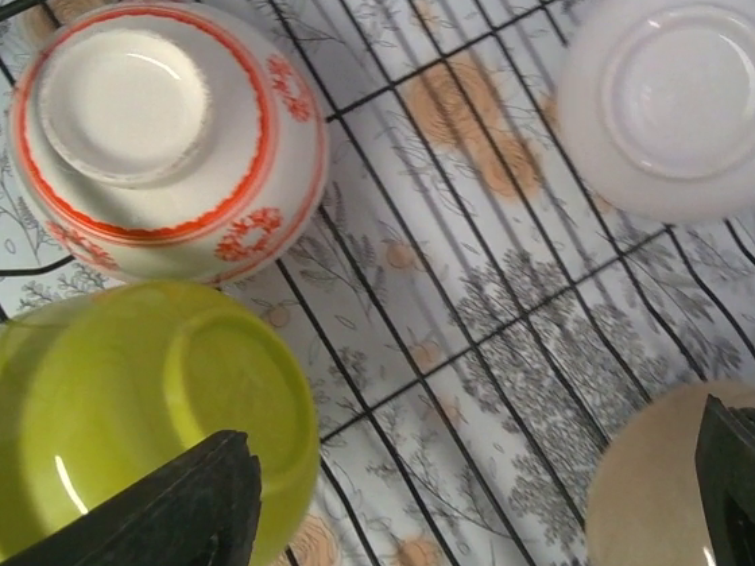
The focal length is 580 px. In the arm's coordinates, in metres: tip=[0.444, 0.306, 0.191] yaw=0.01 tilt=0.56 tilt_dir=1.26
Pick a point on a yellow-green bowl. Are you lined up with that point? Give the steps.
Yellow-green bowl: pixel (138, 367)
Where the gripper would land: (408, 364)
Gap right in the picture ~ -0.077 m
Gap up in the picture ~ 0.010 m
Picture right, in the arm's axes = (cos(yaw), sin(yaw)) = (cos(0.01), sin(0.01)) = (1.000, 0.010)
Picture up, in the arm's axes = (-sin(yaw), cos(yaw)) = (-0.010, 1.000)
Move = gap right * picture right + gap up * picture up = -0.077 * (1.000, 0.010) + 0.010 * (-0.010, 1.000) = (-0.077, 0.009) m
New position = tip + move = (0.444, 0.306) + (-0.077, 0.009) = (0.367, 0.315) m
Length of the move = sqrt((-0.077)**2 + 0.009**2) = 0.078 m
Lined up (within 0.02 m)? 0.078 >= 0.02, so no
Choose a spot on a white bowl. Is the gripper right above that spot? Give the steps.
White bowl: pixel (701, 77)
Where the gripper would land: (408, 364)
Gap right in the picture ~ 0.097 m
Gap up in the picture ~ 0.104 m
Picture right, in the arm's axes = (cos(yaw), sin(yaw)) = (cos(0.01), sin(0.01)) = (1.000, 0.010)
Picture up, in the arm's axes = (-sin(yaw), cos(yaw)) = (-0.010, 1.000)
Move = gap right * picture right + gap up * picture up = 0.097 * (1.000, 0.010) + 0.104 * (-0.010, 1.000) = (0.096, 0.105) m
New position = tip + move = (0.444, 0.306) + (0.096, 0.105) = (0.540, 0.411) m
Length of the move = sqrt(0.096**2 + 0.105**2) = 0.142 m
Lined up (within 0.02 m)? 0.142 >= 0.02, so no
